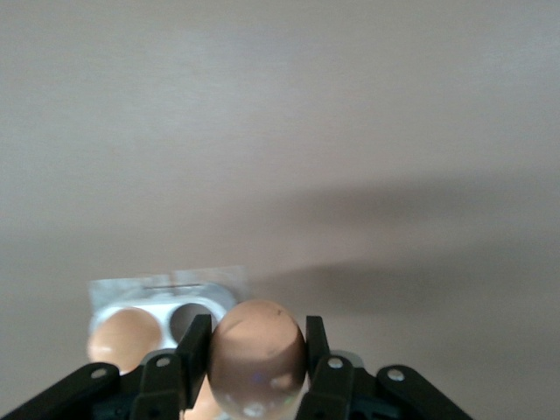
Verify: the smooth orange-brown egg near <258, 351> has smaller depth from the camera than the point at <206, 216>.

yes

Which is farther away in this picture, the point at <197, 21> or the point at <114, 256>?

the point at <114, 256>

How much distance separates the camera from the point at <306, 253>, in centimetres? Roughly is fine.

about 26 centimeters

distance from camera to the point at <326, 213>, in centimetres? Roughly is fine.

about 26 centimeters

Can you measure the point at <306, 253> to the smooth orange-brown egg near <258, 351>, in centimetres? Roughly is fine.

about 13 centimeters

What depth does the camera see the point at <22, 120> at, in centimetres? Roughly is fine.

about 26 centimeters

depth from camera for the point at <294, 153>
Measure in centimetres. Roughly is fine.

about 25 centimeters

